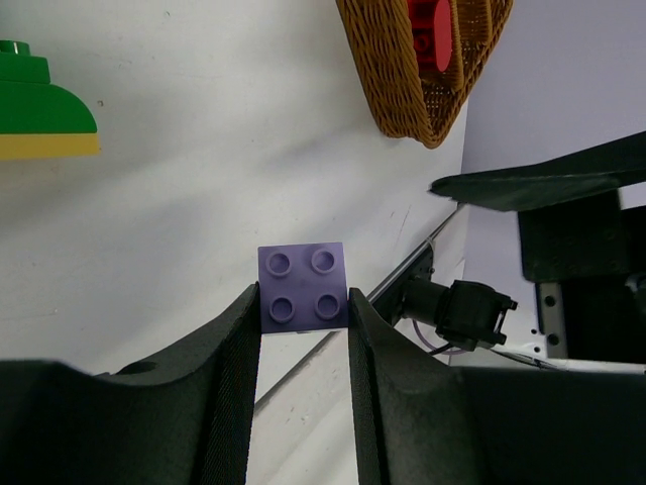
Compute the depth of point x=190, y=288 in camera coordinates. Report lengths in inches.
10.8in
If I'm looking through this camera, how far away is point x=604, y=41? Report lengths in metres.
0.548m
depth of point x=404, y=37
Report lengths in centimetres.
31.3cm
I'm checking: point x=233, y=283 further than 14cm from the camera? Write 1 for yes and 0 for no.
1
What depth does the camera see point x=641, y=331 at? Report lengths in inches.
7.0in
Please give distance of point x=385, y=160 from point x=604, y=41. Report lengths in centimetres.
38.1cm
